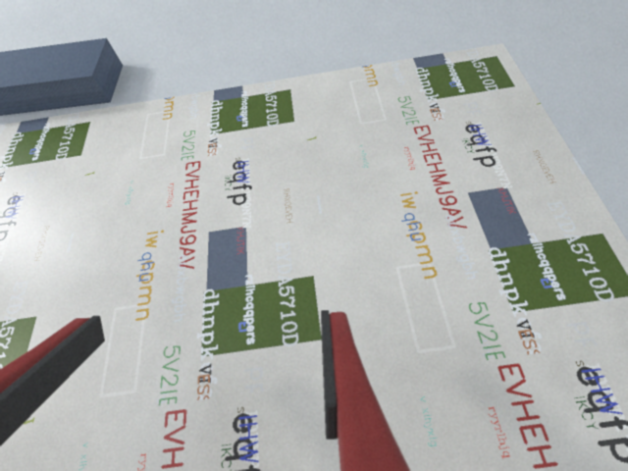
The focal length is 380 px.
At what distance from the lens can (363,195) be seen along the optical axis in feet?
0.561

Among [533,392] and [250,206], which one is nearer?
[533,392]

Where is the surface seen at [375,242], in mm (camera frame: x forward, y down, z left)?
(158, 3, -26)

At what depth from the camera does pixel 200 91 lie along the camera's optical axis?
221mm

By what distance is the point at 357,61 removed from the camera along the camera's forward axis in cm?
22.0

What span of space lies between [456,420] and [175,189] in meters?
0.154

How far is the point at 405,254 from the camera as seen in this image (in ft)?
0.505

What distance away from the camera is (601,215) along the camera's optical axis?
15.4 cm

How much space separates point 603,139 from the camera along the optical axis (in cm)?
17.4

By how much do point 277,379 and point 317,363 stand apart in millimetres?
15

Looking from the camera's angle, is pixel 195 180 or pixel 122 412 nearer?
pixel 122 412

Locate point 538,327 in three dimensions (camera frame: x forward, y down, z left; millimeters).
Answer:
(134, 33, -80)

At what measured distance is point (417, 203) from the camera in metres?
0.166

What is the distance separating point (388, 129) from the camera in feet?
0.624

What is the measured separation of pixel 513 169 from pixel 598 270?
54 millimetres

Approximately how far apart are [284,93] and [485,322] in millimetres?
156

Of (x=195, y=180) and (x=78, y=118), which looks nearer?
(x=195, y=180)

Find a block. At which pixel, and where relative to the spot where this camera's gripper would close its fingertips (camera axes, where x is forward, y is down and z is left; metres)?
(58,77), offset (0.107, -0.114, 0.115)
